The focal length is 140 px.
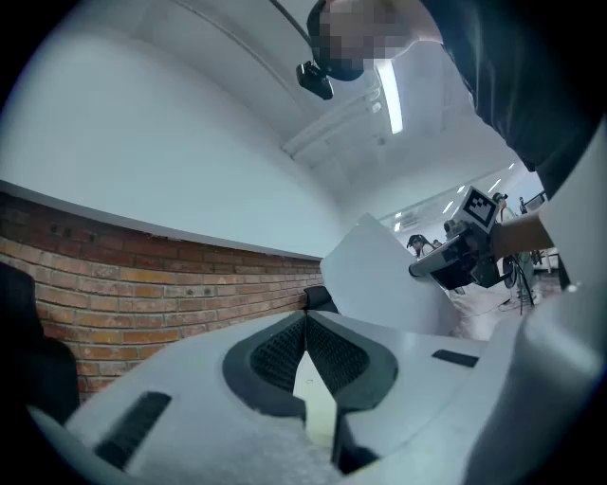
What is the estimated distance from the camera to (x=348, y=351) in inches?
2.54

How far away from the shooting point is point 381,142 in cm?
195.1

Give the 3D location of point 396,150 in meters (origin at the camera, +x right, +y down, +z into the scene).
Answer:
(1.789, -1.791, 2.167)

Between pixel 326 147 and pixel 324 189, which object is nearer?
pixel 326 147

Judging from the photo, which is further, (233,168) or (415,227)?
(415,227)

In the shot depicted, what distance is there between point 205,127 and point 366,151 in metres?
2.475

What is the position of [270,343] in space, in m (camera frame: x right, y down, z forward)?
(-0.019, 0.057, 0.070)

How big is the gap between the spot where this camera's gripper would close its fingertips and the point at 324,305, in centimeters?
122.0

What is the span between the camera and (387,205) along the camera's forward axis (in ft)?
7.890

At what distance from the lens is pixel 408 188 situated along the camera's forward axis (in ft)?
7.076

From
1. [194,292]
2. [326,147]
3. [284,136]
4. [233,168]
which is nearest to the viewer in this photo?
[194,292]

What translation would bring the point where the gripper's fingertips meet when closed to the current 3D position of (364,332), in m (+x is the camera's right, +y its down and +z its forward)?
(0.028, -0.001, -0.037)

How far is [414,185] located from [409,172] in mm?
274

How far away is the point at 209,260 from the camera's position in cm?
65.5

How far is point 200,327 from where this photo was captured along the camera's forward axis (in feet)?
1.638

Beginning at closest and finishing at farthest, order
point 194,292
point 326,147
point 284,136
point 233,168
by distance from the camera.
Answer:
point 194,292
point 233,168
point 284,136
point 326,147

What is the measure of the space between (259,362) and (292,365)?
0.040 metres

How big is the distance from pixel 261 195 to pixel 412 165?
282.1 cm

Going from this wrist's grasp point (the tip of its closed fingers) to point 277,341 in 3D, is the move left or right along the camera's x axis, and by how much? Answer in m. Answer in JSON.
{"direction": "left", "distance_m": 0.024}

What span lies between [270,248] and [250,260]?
15.4 cm

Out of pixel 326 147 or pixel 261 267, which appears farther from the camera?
pixel 326 147

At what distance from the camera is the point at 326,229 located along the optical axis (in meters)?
1.914

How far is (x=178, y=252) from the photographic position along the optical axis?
1.759ft

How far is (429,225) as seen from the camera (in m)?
3.685

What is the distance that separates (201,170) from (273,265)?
769 millimetres

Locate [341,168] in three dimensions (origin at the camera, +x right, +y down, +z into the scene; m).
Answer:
(0.735, -1.445, 2.508)

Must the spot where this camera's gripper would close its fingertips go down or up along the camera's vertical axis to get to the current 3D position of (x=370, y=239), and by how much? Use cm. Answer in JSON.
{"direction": "up", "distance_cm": 6.2}
